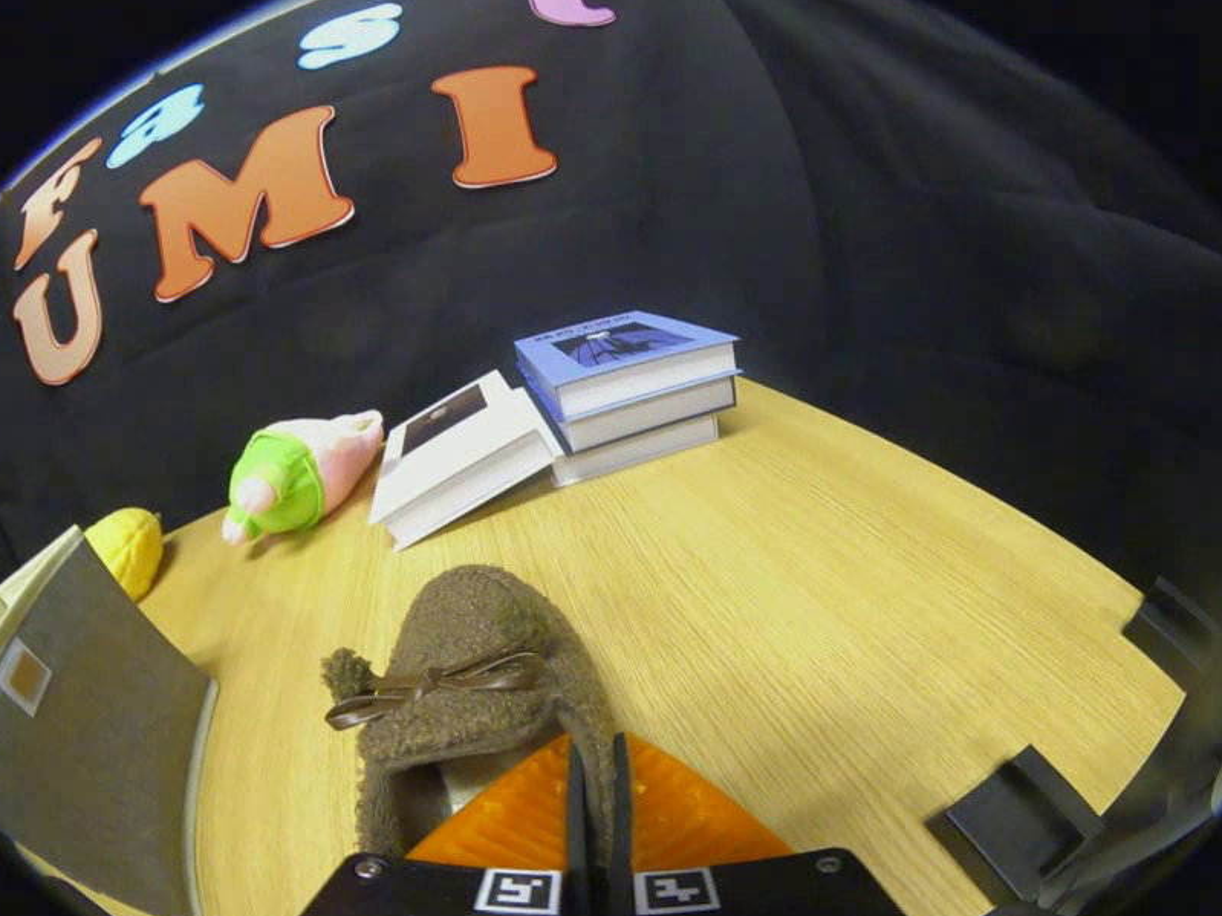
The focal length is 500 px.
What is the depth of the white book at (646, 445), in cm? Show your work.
Physical span ≈ 15.0 cm
Opposite edges: (554, 475), (716, 424)
Span in the image = √((716 - 554)² + (475 - 424)²) = 170 px
Distance from the camera = focal length × physical span / span in the image = 500 × 15.0 / 170 = 44.1 cm
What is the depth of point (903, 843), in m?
0.12
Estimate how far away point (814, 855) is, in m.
0.07
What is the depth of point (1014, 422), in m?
0.57
